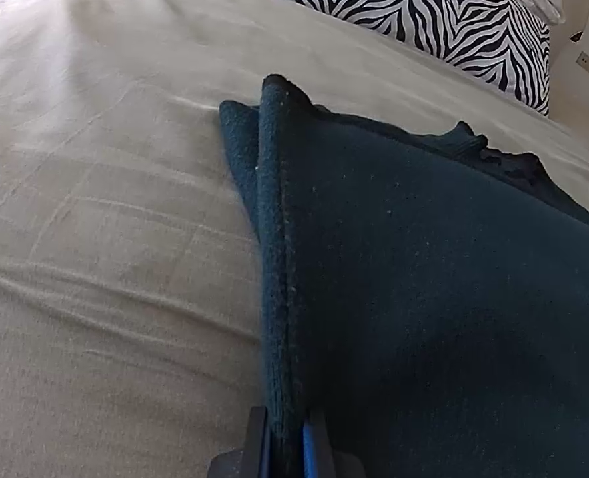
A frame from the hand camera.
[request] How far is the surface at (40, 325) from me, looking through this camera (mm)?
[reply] 109 millimetres
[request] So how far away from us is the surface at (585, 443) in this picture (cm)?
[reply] 14.5 centimetres
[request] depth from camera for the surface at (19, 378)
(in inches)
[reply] 3.7 inches
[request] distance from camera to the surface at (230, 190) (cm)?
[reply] 18.4 centimetres
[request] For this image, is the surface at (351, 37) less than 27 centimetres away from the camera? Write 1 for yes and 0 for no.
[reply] 0
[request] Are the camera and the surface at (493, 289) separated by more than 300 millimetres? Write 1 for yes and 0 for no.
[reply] 0
